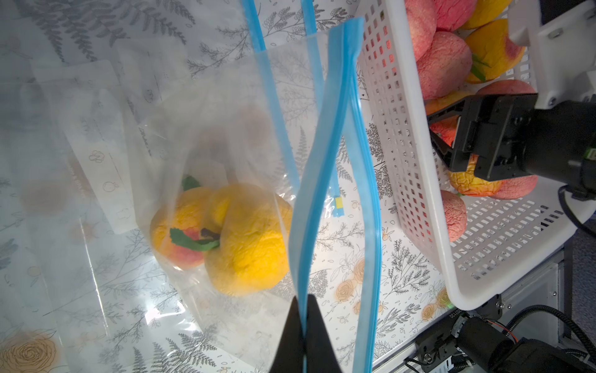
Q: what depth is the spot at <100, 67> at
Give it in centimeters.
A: 18.0 centimeters.
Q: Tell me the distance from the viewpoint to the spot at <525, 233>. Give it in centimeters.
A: 25.8 centimeters.
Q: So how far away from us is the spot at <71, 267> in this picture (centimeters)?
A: 19.5 centimeters.
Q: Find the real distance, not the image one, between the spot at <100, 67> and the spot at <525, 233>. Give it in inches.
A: 19.0 inches.
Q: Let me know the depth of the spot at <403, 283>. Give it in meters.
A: 0.327 meters.
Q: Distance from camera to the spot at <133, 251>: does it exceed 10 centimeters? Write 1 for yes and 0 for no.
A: 1
